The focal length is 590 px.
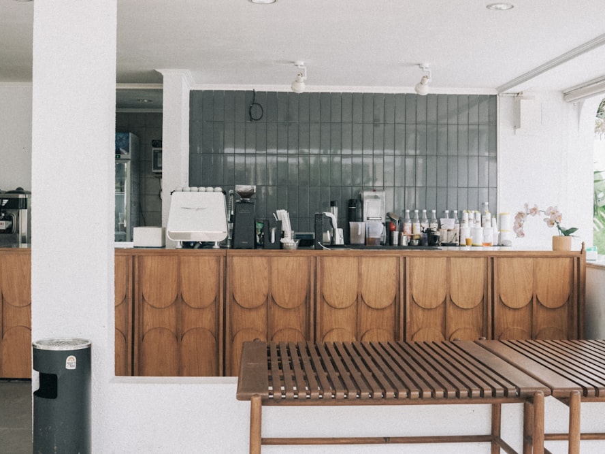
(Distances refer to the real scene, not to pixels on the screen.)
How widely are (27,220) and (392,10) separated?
4.32 metres

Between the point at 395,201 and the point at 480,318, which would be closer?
the point at 480,318

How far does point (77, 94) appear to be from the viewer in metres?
2.35

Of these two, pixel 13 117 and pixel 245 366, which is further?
pixel 13 117

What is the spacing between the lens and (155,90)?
20.8 feet

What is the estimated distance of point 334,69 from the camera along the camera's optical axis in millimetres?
5483

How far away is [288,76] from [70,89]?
143 inches

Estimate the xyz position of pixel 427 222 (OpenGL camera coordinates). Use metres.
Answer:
(1.29, 0.05, -6.18)

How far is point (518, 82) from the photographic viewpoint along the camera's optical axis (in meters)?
5.79

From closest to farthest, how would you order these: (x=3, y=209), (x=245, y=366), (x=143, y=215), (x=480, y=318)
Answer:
(x=245, y=366)
(x=480, y=318)
(x=3, y=209)
(x=143, y=215)

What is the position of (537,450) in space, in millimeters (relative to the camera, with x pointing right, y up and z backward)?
(732, -694, -1857)

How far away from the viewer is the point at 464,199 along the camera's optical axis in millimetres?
6274

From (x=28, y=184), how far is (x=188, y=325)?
11.5ft

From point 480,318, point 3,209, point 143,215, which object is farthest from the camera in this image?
point 143,215

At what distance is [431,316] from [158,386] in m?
2.10

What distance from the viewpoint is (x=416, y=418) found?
2352 mm

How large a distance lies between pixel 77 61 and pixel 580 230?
544 cm

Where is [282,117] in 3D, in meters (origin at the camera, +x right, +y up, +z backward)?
(-0.21, 1.14, -6.18)

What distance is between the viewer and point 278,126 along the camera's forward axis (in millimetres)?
6180

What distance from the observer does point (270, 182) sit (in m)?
6.19

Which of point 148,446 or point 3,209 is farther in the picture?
point 3,209

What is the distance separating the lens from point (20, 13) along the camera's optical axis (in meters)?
3.95

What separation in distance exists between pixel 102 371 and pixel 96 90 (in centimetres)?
112
